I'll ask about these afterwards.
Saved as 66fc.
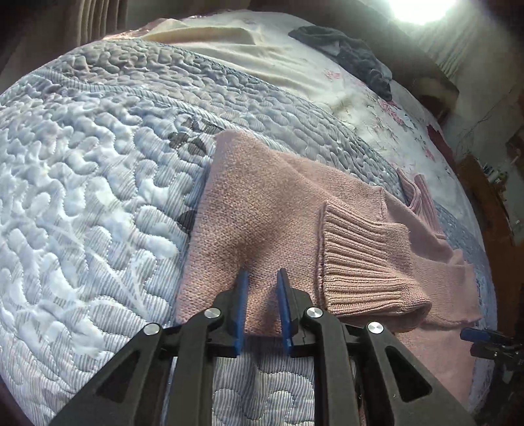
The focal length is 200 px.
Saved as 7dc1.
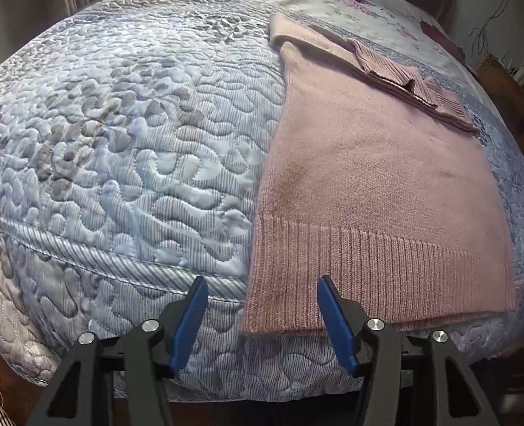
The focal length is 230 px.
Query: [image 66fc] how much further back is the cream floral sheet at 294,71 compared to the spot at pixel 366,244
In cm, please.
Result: 20.6 centimeters
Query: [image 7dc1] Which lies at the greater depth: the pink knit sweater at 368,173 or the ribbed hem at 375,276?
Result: the pink knit sweater
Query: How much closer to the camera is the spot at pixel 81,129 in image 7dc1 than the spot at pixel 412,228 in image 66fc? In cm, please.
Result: 9.0 centimeters
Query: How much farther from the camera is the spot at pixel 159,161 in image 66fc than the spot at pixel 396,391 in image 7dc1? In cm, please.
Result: 9.0 centimeters
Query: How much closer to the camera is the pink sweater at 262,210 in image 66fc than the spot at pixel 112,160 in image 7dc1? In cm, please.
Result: 3.0 centimeters
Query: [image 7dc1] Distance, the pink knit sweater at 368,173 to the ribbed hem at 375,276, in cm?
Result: 9.7 centimeters
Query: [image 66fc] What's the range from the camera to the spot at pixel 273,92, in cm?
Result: 25.1 centimeters
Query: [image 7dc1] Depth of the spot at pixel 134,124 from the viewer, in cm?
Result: 17.0 centimeters
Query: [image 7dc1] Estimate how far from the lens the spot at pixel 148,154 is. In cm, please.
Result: 15.9 centimeters
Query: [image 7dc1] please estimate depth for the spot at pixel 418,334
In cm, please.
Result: 16.2 centimeters
